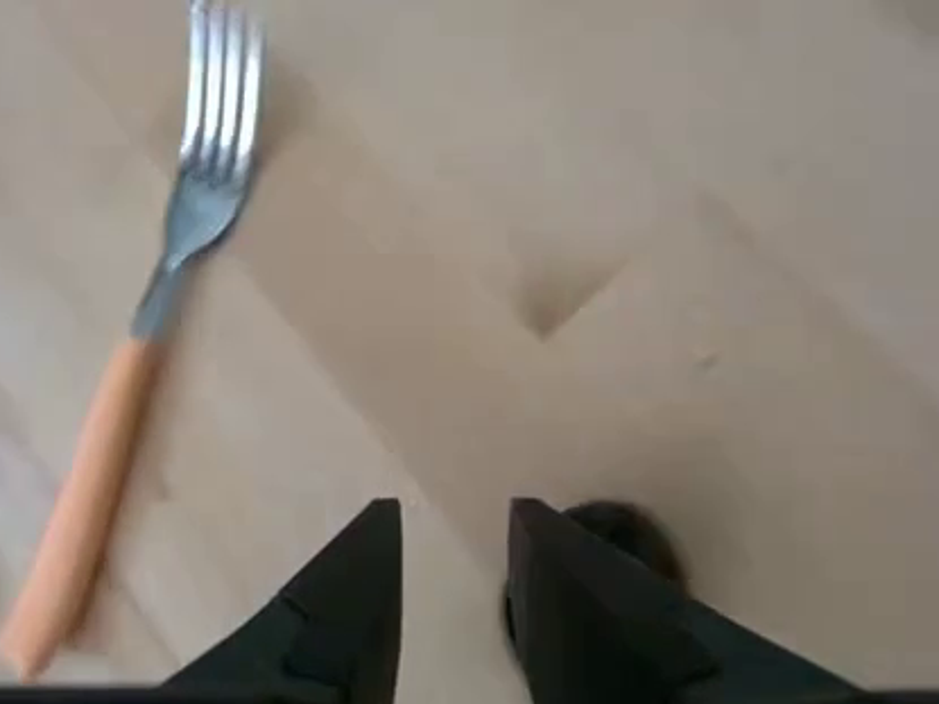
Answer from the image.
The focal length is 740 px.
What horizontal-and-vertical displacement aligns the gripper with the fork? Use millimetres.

60 mm left, 80 mm up.

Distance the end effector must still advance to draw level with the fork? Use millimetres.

Approximately 131 mm.

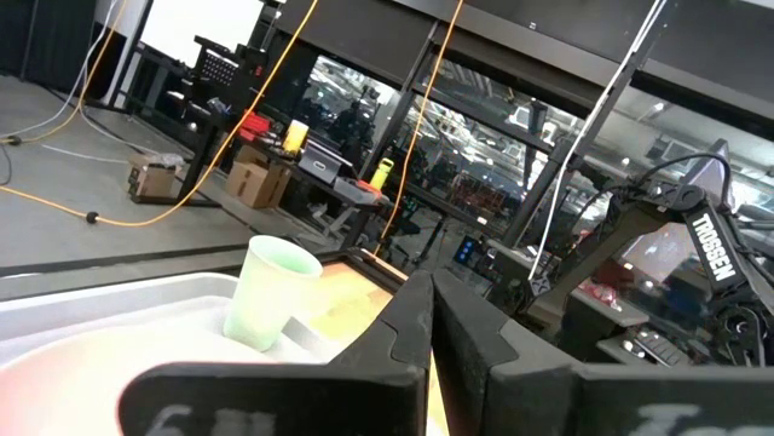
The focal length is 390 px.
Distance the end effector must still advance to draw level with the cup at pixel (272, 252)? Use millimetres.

Approximately 288 mm.

